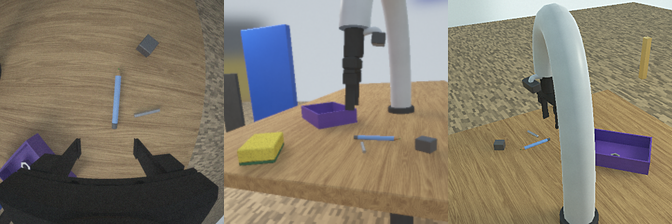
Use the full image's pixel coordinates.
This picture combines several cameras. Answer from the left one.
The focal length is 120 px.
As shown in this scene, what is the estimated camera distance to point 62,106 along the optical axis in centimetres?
20.3

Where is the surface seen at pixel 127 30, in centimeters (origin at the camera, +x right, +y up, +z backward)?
(3.1, 15.5, -18.9)

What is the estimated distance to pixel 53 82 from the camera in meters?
0.20

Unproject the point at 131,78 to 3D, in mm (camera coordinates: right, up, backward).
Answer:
(35, 60, -203)

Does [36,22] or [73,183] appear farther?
[36,22]

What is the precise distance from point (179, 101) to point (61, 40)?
0.26 m

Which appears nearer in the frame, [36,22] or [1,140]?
[36,22]

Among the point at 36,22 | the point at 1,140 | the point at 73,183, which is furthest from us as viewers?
the point at 1,140

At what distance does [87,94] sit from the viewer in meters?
0.20

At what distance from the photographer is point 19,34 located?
0.17m

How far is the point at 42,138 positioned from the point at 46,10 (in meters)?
0.28

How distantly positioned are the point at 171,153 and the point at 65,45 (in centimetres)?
31.1

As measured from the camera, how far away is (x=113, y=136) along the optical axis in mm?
217

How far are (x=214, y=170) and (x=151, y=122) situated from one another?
1770 mm

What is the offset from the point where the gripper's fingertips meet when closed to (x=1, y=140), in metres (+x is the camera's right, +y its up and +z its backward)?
(-0.275, -0.030, -0.062)

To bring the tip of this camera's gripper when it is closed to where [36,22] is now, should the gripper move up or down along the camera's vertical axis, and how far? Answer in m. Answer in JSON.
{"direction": "up", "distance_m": 0.238}

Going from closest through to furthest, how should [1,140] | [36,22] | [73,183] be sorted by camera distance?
[73,183], [36,22], [1,140]

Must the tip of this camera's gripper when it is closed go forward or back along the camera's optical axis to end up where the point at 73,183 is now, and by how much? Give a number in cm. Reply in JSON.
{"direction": "back", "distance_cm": 8.9}

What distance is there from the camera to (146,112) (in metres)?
0.21

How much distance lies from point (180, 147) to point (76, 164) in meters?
0.23

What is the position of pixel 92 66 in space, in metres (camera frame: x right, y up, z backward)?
(-0.034, 0.080, -0.196)

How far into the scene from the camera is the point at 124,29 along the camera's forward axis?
0.617 feet

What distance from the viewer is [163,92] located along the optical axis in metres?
0.21

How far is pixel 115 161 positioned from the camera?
0.23 metres

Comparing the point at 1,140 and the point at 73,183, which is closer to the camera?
the point at 73,183

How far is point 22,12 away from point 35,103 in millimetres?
242
